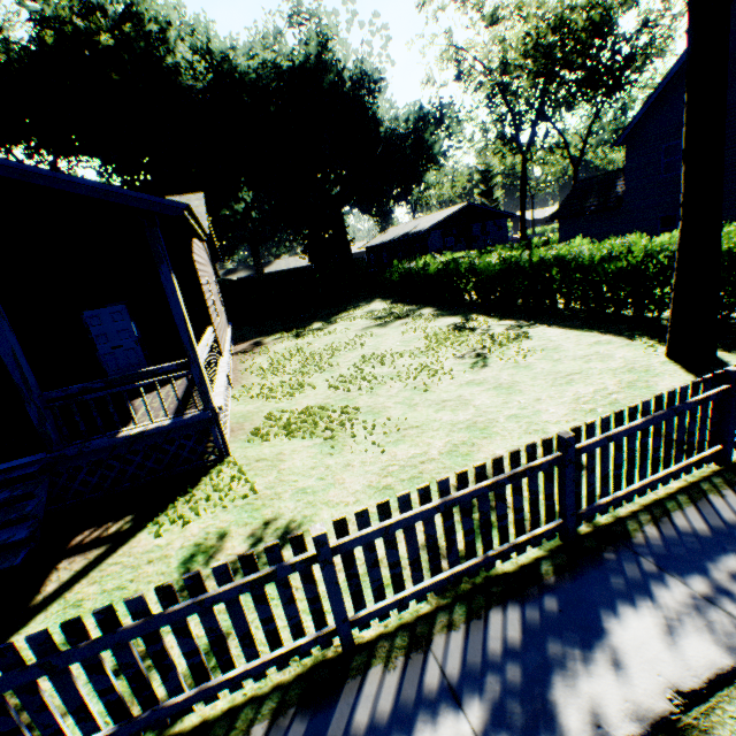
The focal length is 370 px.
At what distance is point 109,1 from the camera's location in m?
29.2

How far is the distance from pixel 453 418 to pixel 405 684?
4776mm

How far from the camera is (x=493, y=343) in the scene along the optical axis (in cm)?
1141

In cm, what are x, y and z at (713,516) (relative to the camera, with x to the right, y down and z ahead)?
(359, 155, 382)

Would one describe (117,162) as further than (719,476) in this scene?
Yes

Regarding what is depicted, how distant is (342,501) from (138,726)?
297 centimetres

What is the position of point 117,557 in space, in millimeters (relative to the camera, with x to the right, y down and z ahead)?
(-3406, 2576, 5012)

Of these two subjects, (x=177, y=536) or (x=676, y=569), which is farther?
(x=177, y=536)

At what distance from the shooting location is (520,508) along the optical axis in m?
3.68

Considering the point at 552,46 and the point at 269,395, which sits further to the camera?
the point at 552,46

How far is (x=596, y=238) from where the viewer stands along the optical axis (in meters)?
24.6

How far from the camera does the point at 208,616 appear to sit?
281cm

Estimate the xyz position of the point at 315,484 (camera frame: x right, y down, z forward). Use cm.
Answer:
(-83, 185, 583)

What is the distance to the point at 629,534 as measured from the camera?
3.80 meters

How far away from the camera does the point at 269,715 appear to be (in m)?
2.80

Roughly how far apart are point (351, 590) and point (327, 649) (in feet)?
2.11

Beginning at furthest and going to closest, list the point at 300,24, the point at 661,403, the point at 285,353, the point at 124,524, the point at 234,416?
the point at 300,24 > the point at 285,353 > the point at 234,416 > the point at 124,524 > the point at 661,403

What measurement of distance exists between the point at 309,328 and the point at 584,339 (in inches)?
545

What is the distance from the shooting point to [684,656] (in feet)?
8.88

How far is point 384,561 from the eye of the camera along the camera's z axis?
414 cm

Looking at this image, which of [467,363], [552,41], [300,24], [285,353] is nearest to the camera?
[467,363]

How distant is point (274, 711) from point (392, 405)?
19.3 ft

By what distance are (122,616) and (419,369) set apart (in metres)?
7.99
